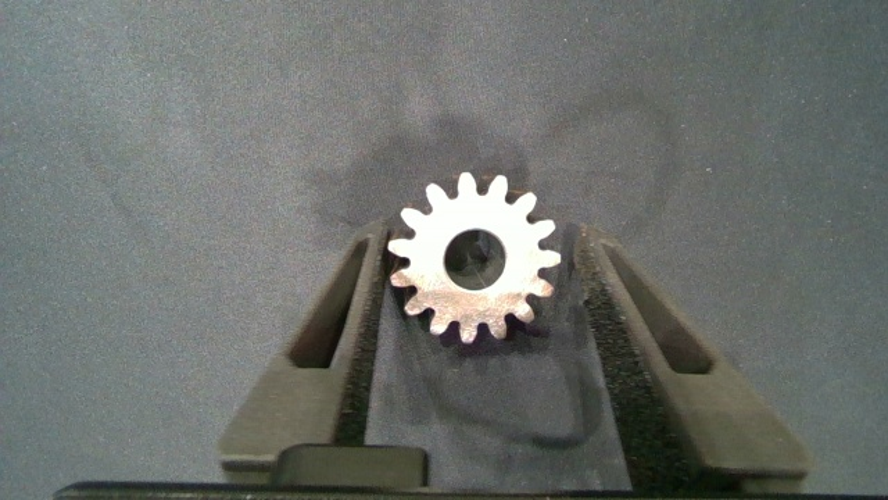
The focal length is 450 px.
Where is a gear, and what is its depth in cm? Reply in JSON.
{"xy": [473, 213], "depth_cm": 10.7}
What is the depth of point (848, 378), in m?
0.149
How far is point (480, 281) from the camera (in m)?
0.126
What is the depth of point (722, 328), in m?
0.143
